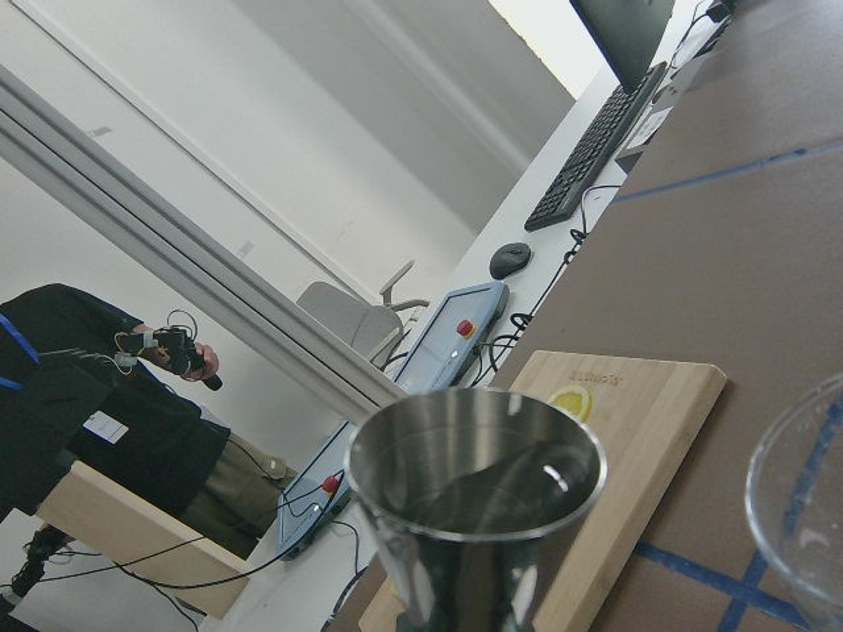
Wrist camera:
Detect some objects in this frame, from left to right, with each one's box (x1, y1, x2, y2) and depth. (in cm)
blue control box: [278, 421, 354, 561]; 112.8 cm
wooden cutting board: [360, 352, 726, 632]; 46.5 cm
blue control box: [394, 280, 508, 394]; 112.5 cm
black computer mouse: [489, 242, 532, 279]; 117.4 cm
black keyboard: [524, 63, 666, 230]; 124.2 cm
lemon slice: [548, 383, 591, 423]; 54.1 cm

